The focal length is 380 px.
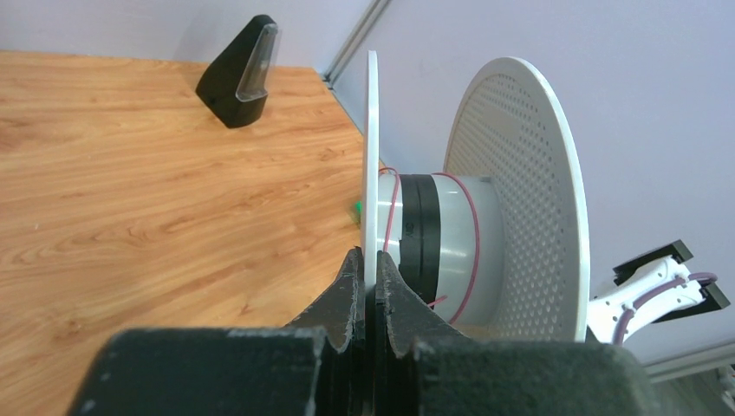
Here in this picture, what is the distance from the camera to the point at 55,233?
451mm

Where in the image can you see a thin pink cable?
(477, 245)

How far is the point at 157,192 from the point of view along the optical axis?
1.825 feet

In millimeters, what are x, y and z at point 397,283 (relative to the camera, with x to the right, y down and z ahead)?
(6, 20, 104)

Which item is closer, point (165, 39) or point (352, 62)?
point (165, 39)

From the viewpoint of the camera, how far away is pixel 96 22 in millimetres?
583

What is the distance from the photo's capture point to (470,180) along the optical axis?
0.599ft

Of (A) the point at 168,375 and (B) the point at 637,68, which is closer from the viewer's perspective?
(A) the point at 168,375

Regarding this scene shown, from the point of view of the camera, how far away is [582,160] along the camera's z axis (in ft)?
2.485

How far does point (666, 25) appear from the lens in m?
0.629

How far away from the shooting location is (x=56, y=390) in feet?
1.236

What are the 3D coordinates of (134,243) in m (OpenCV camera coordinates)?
(-0.321, 0.042, 0.499)

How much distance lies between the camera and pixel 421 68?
915 millimetres

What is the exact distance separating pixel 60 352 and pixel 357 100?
85.7 cm

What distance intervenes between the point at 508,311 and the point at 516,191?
0.168 ft

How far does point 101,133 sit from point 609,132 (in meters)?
0.878

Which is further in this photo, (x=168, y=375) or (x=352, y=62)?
(x=352, y=62)

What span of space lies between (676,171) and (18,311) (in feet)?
3.208
